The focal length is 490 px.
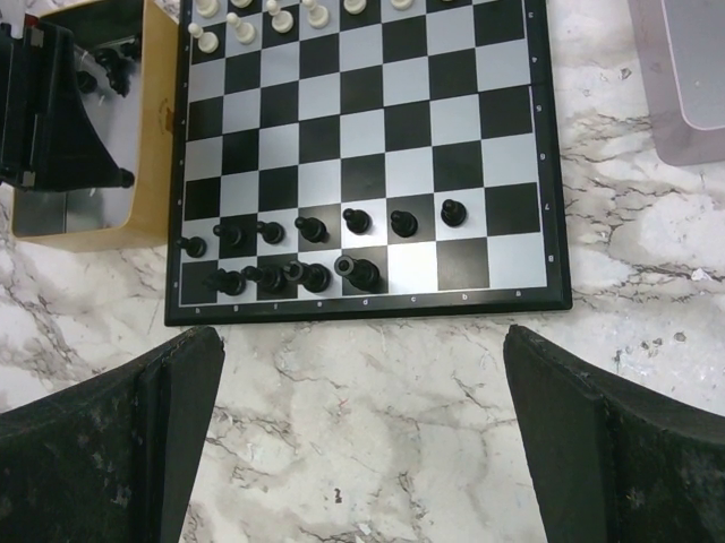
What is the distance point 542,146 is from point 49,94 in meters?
0.296

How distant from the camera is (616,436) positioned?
7.7 centimetres

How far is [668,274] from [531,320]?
82mm

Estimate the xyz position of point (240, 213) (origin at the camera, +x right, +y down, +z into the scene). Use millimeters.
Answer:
(-87, -42, 357)

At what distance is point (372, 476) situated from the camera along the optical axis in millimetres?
316

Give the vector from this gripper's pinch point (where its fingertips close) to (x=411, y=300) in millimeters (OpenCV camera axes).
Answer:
(32, -2, 159)

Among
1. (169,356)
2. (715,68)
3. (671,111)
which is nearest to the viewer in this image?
(169,356)

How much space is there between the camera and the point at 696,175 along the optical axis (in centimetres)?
28.2

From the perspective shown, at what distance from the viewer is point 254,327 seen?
1.177 feet

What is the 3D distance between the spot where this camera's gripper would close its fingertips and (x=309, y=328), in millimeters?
200

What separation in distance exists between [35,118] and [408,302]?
0.816 feet

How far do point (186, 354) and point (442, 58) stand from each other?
0.277 meters

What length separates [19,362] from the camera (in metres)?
0.425

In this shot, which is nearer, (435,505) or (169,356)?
(169,356)

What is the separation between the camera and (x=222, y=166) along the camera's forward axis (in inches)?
14.49

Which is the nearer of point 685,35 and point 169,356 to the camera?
point 169,356

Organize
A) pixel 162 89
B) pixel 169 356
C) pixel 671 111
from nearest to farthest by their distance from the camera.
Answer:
pixel 169 356, pixel 671 111, pixel 162 89

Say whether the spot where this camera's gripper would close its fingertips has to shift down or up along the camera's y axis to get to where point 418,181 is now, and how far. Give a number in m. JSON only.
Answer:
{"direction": "up", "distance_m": 0.078}

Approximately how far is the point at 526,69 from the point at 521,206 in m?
0.090

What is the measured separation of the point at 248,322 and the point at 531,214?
201mm

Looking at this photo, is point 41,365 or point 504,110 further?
point 41,365

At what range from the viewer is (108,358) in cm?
39.6

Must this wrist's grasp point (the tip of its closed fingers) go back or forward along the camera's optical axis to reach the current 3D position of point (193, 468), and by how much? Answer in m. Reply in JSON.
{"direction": "back", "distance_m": 0.022}

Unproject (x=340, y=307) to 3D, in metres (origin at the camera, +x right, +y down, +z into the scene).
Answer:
(-0.014, 0.023, 0.322)

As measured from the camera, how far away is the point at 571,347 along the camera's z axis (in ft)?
0.951

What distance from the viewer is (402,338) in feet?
1.061

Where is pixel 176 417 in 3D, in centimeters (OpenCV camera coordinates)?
(-4.4, 3.5, 11.7)
